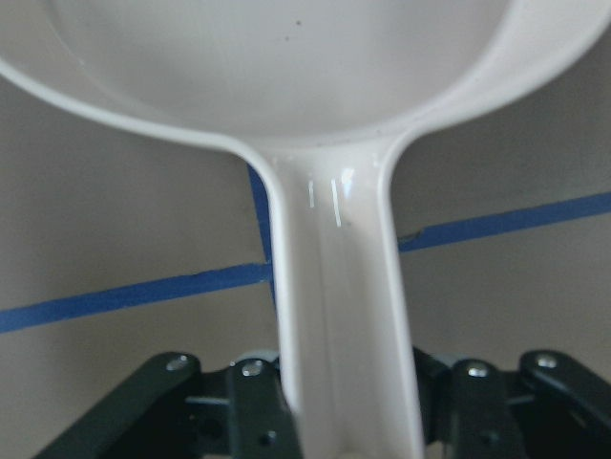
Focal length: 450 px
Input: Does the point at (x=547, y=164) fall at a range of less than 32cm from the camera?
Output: Yes
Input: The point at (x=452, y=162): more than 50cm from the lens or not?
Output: No
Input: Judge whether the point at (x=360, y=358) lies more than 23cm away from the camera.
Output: No
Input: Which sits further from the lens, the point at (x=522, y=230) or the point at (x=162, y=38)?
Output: The point at (x=522, y=230)
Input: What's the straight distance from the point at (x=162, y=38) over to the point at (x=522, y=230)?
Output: 18.1cm
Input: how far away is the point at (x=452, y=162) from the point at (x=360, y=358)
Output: 11.7cm
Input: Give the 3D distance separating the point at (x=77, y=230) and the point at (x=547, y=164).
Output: 21.3cm
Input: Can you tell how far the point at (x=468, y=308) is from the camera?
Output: 21.6cm
